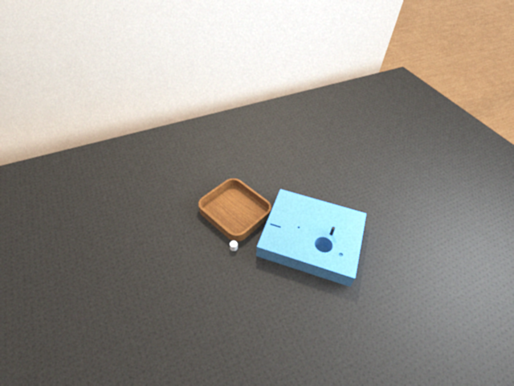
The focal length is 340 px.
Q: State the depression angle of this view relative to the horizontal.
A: Approx. 49 deg.
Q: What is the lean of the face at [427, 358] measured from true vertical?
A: Approx. 90 deg.
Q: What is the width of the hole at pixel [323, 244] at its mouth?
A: Approx. 1.6 inches.
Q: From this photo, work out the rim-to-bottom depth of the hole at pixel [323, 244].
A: Approx. 1.3 inches.
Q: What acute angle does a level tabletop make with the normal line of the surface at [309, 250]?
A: Approx. 90 deg.
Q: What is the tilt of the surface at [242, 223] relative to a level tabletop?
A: Approx. 0 deg.
